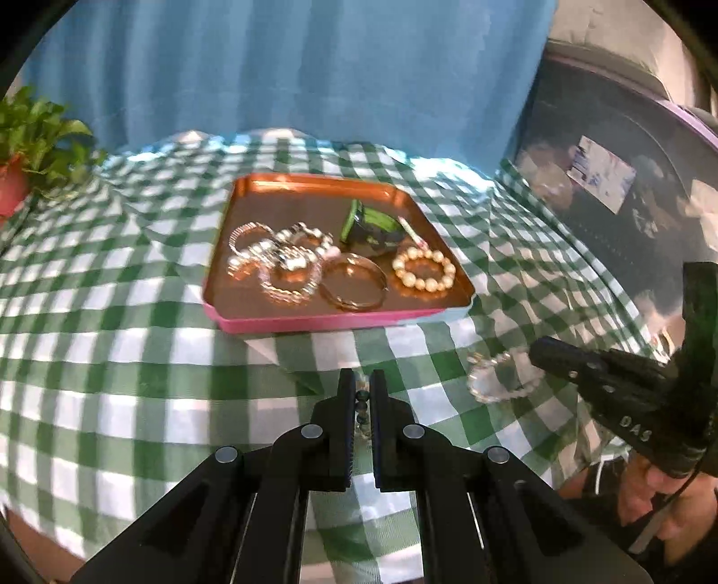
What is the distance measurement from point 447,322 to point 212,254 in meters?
0.222

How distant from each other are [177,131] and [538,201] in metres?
0.828

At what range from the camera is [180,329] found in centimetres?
17.9

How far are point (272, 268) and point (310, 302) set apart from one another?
0.162ft

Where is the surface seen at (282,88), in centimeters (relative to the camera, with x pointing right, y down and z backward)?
(-15.6, -43.5, -41.6)

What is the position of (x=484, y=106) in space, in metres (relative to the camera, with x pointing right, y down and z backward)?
(0.277, -0.438, -0.451)

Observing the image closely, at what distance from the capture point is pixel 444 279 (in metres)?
0.274

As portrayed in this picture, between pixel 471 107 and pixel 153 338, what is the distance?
2.178 feet

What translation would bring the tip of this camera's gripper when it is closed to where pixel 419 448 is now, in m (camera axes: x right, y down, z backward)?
(0.017, 0.006, 0.062)

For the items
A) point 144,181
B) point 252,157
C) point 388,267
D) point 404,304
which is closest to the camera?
point 404,304

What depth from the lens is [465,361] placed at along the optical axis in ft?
0.722

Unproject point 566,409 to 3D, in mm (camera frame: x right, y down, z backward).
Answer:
(195, 100, -193)

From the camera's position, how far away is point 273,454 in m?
0.064

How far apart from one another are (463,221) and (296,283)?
298mm

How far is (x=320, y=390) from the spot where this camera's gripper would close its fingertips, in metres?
0.060

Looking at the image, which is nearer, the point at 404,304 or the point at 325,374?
the point at 325,374

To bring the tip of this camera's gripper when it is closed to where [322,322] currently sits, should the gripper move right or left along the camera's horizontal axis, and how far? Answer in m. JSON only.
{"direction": "left", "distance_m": 0.027}

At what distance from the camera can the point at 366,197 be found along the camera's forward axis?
1.264ft

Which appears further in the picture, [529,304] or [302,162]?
[302,162]

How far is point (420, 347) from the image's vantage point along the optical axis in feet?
0.723

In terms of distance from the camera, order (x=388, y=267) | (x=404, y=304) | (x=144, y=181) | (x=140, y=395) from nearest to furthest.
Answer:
(x=140, y=395) → (x=404, y=304) → (x=388, y=267) → (x=144, y=181)

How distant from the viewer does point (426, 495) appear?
0.170 feet

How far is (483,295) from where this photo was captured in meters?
0.282

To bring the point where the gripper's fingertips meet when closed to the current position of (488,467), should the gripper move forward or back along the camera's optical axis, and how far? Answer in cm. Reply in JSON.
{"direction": "back", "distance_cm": 7.2}

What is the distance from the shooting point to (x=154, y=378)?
0.150m

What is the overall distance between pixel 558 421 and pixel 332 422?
0.745 ft

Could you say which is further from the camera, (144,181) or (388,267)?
(144,181)
